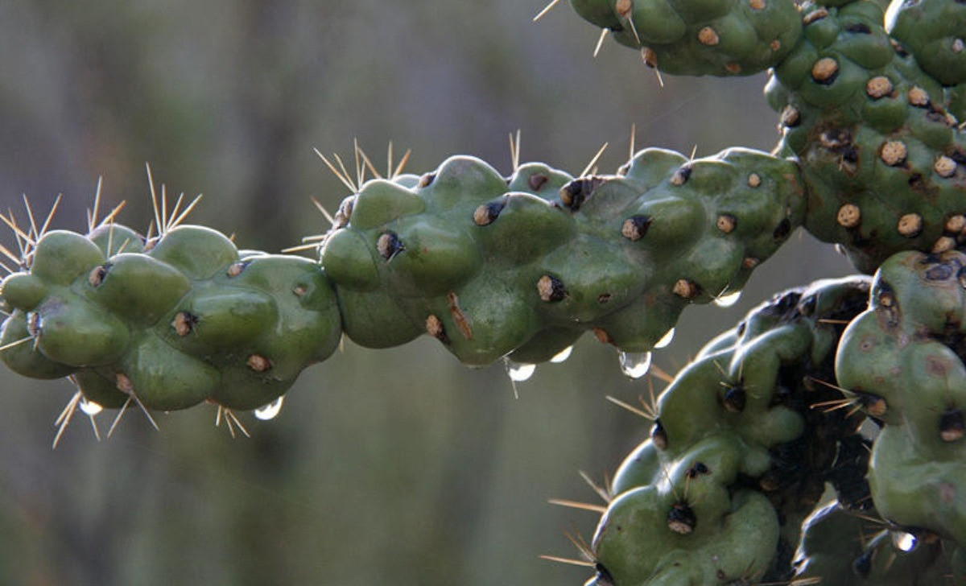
Q: For this image, determine the depth of the spot at pixel (899,407). Measure in mm. Number only.
A: 265
Q: Estimate depth: the cactus segment at (556,249). Measure in mm. Number only.
A: 281
Q: In three-dimensional space, how far apart are the spot at pixel (647,304) and the cactus segment at (556,249) (mm)? Number only.
A: 19
Q: The spot at pixel (340,328) to the spot at pixel (144,338), how far (mm)? Number only.
A: 32
Q: What is the depth value of the spot at pixel (340,328) (mm)? Number only.
A: 283
Q: what depth is the spot at pixel (647,304) at
Measure in mm. Number only.
A: 287
Q: Can you tell how far the spot at pixel (144,338) is from the camera (mm)? Number only.
A: 271
